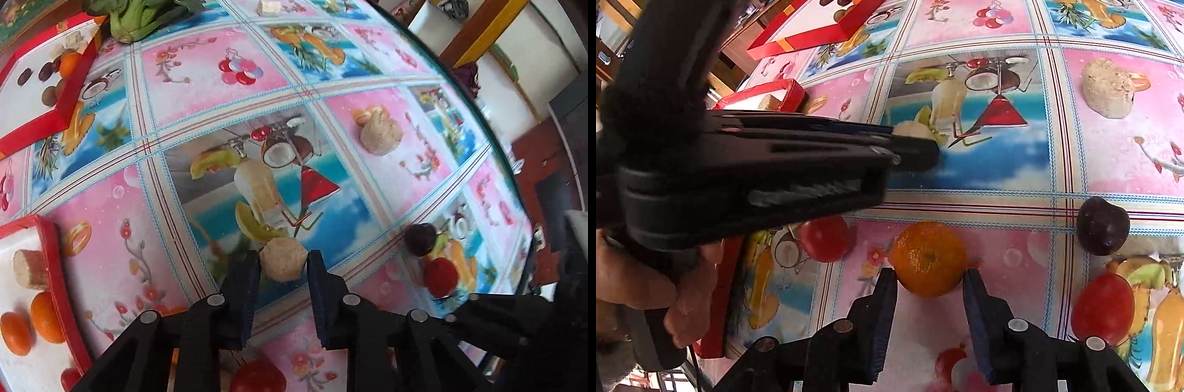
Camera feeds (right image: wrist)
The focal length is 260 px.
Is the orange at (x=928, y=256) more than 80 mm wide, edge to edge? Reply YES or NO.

NO.

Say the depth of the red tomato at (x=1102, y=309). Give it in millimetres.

89 mm.

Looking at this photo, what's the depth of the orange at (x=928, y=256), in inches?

4.6 in.

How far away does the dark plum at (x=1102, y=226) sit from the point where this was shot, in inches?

4.1 in.

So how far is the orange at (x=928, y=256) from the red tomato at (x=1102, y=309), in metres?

0.082 m.

